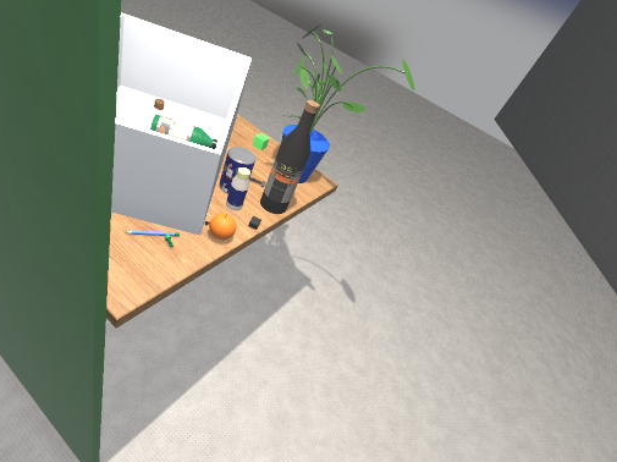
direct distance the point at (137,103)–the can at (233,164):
477 millimeters
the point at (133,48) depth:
1138 millimeters
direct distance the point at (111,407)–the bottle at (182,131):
886 millimeters
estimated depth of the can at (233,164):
945 millimeters
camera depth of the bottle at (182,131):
1034 millimeters
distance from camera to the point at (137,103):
1167 millimeters
